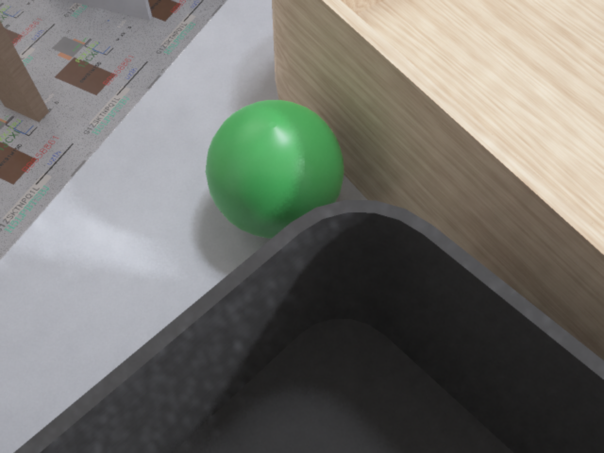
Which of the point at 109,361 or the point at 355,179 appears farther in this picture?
the point at 355,179

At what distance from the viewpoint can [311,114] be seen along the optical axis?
231 mm

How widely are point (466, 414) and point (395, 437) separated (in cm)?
2.8

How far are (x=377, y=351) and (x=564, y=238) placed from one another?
0.290ft

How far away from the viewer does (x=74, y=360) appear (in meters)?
0.231

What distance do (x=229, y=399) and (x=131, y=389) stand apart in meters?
0.078

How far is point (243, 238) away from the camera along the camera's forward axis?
26.0cm

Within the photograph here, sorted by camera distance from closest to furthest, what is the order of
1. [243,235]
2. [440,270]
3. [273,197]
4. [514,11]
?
[440,270] < [273,197] < [243,235] < [514,11]

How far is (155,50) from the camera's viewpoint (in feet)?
5.017

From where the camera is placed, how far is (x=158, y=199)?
10.61 inches

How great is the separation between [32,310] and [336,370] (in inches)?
4.98

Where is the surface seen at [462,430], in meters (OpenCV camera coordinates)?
(0.059, 0.075, 0.216)

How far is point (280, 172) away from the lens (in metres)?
0.216

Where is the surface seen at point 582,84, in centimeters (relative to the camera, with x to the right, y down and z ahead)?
(14.5, -7.3, 30.4)

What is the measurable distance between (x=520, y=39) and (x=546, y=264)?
18.2 cm

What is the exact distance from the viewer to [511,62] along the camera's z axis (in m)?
0.311

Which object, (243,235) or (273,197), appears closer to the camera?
(273,197)

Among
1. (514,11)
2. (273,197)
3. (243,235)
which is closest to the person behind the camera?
(273,197)

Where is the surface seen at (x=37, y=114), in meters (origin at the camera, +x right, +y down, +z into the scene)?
(-0.622, -0.263, 1.384)

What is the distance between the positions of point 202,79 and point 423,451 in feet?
0.681

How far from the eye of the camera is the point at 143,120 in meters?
0.293

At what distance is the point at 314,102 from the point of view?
0.864 feet
